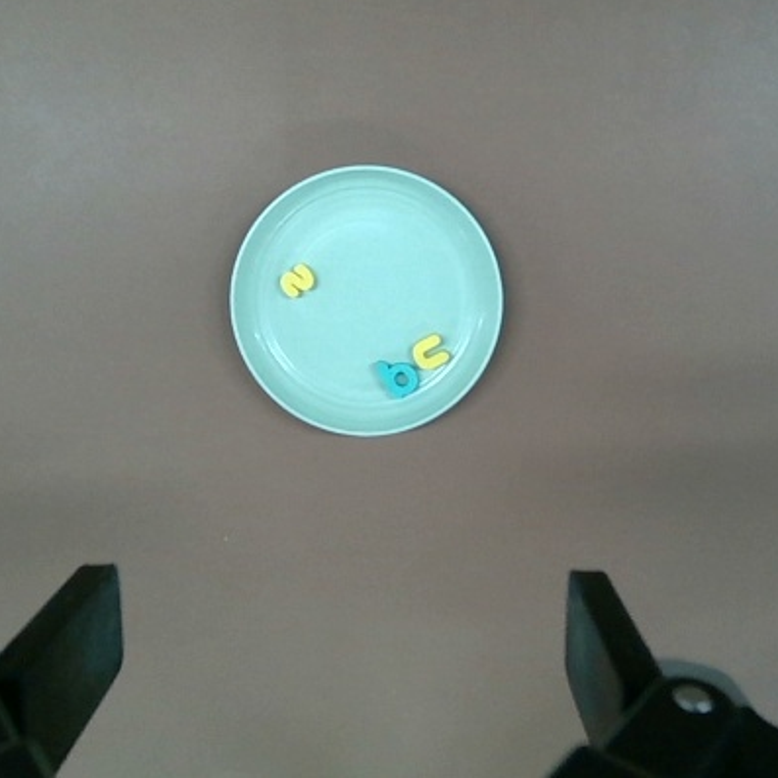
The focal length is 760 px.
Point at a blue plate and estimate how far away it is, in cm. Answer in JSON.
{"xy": [398, 257], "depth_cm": 56.8}
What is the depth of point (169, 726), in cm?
63.1
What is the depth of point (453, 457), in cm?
59.6
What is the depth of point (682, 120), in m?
0.561
